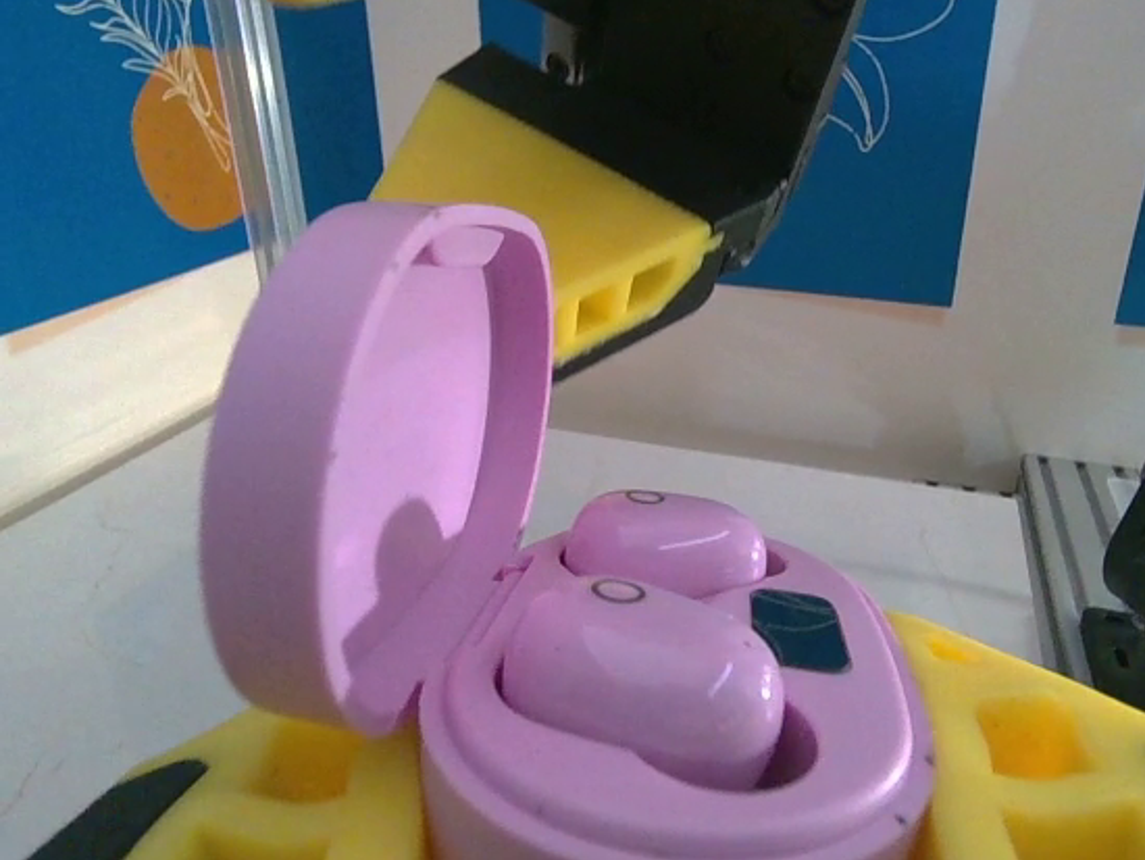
Prompt: Guess the length of the lilac-pink earbud at column 627, row 665.
(A) 33 mm
(B) 21 mm
Response: B

Prompt: So how far is the glossy lilac-pink charging case at column 371, row 582 from the lilac-pink earbud at column 627, row 665?
(A) 248 mm
(B) 113 mm
(C) 24 mm
(D) 52 mm
Response: C

